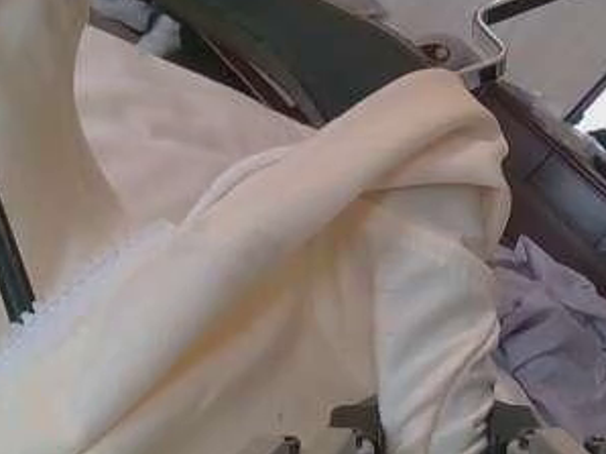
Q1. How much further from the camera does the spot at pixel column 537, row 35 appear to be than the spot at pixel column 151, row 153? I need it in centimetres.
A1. 276.9

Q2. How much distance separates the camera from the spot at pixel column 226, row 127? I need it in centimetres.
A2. 87.1

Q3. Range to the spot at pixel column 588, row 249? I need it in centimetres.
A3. 279.8

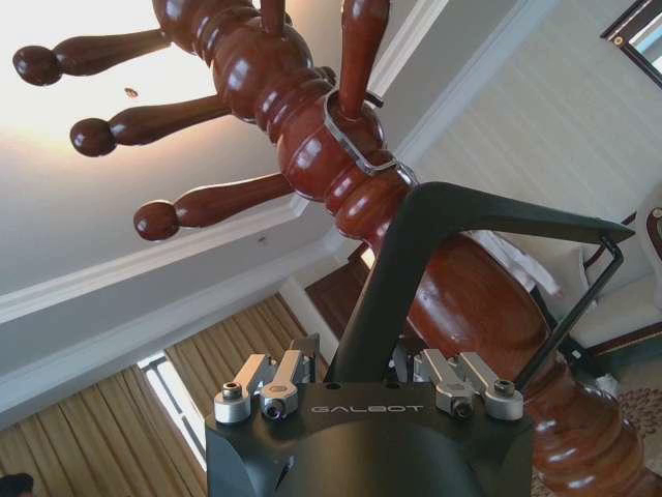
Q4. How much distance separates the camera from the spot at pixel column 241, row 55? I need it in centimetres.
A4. 30.9

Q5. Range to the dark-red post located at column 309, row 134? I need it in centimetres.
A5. 29.5

